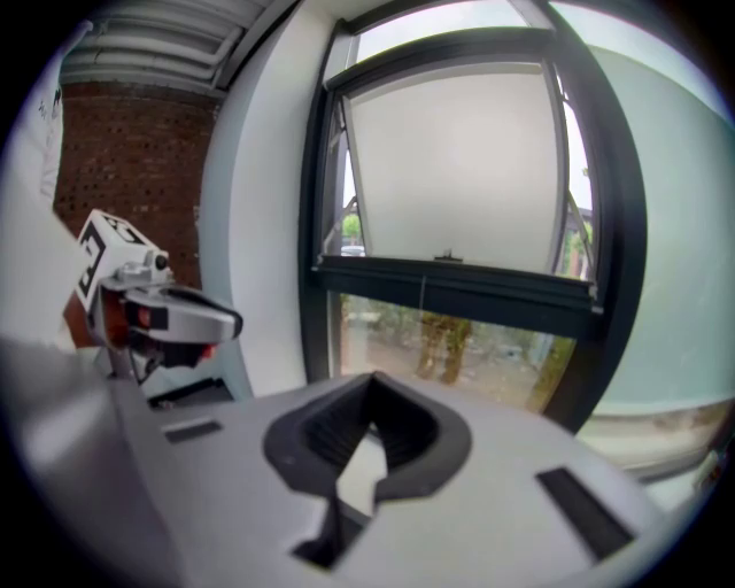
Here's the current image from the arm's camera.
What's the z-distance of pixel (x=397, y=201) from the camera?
Approx. 67.8 cm.
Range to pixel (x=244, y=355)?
Approx. 47.9 cm.
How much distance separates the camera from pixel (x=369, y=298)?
Approx. 52.2 cm.
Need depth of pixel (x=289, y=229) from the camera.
Approx. 57.3 cm.
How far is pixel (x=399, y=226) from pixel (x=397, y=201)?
Approx. 10.8 cm.
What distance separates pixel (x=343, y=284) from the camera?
Approx. 56.4 cm.
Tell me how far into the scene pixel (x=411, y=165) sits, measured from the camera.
Approx. 58.2 cm.
